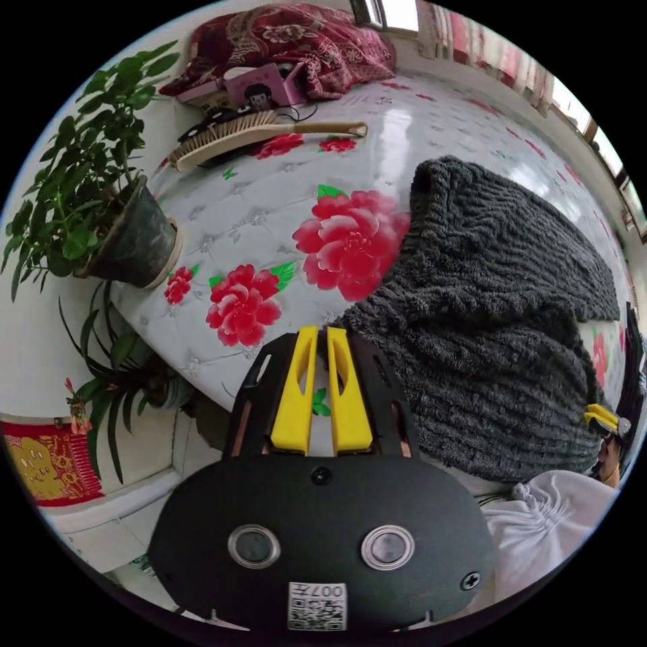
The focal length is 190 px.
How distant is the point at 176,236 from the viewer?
0.318 metres

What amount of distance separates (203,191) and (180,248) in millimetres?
183

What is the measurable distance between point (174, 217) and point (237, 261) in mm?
327

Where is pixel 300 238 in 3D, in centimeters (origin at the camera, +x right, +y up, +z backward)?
(-4.4, 15.3, -29.9)

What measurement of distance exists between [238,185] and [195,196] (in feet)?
0.498

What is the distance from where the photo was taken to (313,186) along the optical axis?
0.313 metres

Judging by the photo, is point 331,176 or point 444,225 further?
point 331,176

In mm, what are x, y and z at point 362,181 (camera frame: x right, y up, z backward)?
(69, 287, -302)

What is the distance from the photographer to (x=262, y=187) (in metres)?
0.331

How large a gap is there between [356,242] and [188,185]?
22.57 inches

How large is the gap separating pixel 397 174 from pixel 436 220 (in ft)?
0.618

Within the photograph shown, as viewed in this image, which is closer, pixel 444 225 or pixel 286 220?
pixel 444 225

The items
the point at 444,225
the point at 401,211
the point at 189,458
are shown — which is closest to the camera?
the point at 444,225

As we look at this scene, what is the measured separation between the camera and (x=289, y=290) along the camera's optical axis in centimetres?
28.8

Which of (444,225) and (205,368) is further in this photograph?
(205,368)

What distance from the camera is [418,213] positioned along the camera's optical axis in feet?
0.850

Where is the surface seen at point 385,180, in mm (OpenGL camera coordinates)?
(116, 292, -297)

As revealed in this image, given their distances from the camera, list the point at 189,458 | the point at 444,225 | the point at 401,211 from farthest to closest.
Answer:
the point at 189,458
the point at 401,211
the point at 444,225

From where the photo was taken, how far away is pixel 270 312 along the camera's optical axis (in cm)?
28.6

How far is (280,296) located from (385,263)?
6.75 inches

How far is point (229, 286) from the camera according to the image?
12.02 inches

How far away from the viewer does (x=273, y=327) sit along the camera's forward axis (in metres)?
0.281

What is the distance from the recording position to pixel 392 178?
0.972 ft
